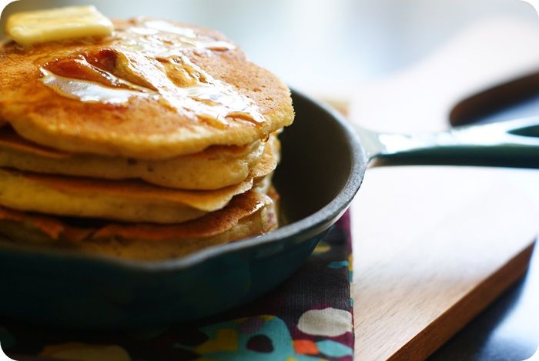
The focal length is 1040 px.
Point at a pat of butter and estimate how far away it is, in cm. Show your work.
Location: (57, 25)
Edges: (5, 28), (111, 21)
Apparent span = √((111 − 5)² + (28 − 21)²) = 106 px
Real span ≈ 3.8 cm
Distance = focal length × real span / apparent span = 1040 × 3.8 / 106 = 37.3 cm
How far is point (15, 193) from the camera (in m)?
0.316
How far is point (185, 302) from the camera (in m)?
0.313
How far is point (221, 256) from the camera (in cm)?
30.1
